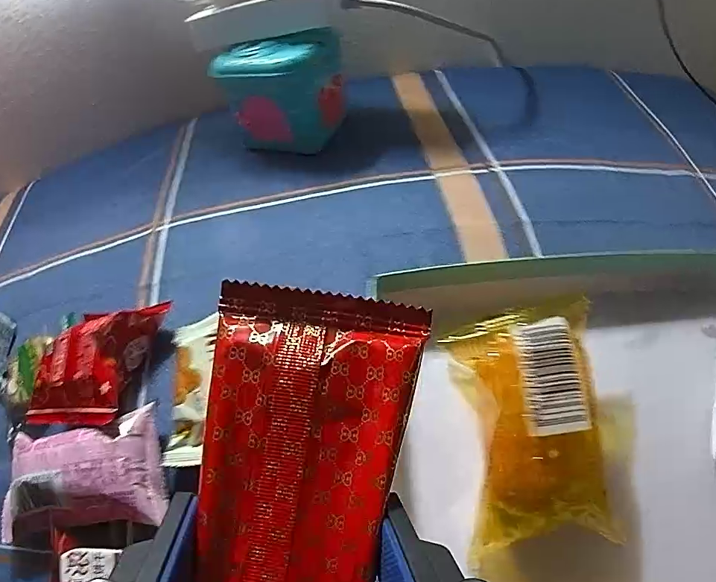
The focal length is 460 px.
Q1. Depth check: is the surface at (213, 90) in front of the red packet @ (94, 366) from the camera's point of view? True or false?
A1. false

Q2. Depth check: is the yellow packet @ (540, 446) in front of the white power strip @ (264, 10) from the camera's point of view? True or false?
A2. true

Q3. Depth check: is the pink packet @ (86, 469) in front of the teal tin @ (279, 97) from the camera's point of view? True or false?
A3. true

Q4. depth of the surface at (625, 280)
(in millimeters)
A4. approximately 231mm

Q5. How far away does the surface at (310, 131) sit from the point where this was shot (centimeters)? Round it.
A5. approximately 33cm

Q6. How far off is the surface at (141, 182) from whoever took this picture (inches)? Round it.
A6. approximately 14in

